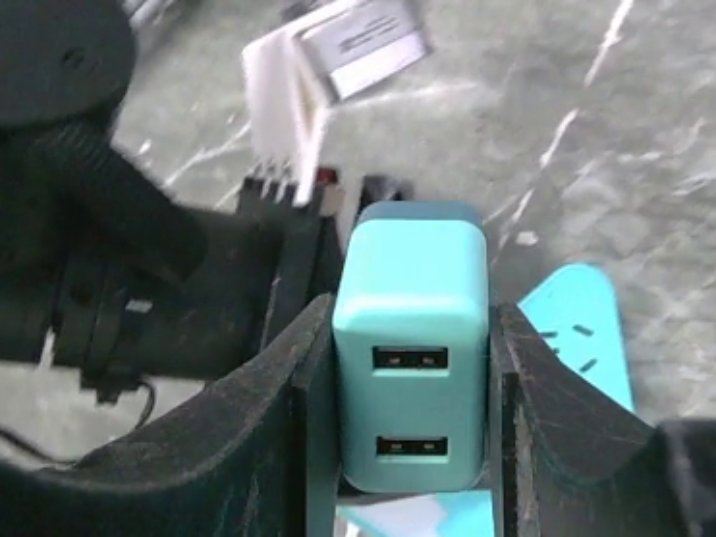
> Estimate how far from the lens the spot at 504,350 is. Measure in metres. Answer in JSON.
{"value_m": 0.117}
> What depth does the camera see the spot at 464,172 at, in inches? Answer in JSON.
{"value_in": 13.7}
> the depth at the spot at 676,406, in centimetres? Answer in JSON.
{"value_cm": 29.8}
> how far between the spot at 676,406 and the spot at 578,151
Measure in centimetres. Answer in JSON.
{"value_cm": 11.8}
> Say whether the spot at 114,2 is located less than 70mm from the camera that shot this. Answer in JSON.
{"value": false}
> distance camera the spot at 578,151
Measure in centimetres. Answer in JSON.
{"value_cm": 33.1}
